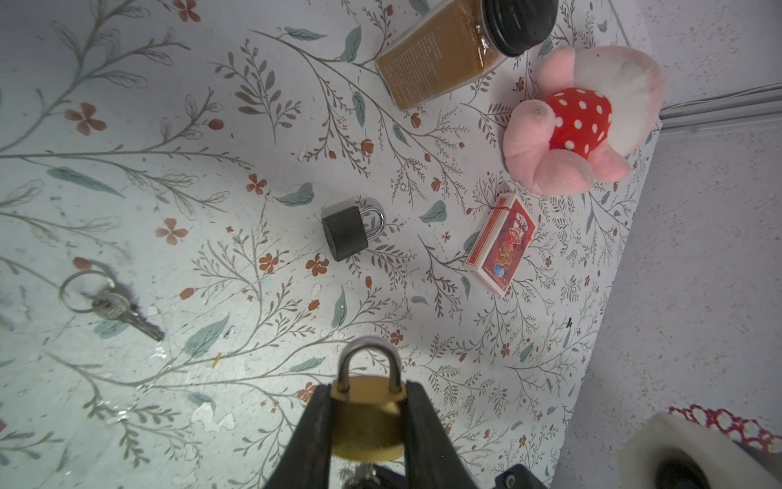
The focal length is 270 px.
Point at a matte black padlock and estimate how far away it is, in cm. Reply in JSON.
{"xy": [348, 240], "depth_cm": 20.4}
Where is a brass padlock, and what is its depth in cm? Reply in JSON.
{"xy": [367, 439], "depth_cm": 7.0}
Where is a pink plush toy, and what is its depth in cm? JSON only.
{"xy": [574, 133], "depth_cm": 24.9}
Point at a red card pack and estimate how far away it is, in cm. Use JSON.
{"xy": [503, 240], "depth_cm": 28.5}
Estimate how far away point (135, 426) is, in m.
0.16
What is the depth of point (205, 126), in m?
0.16
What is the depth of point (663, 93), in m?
0.27
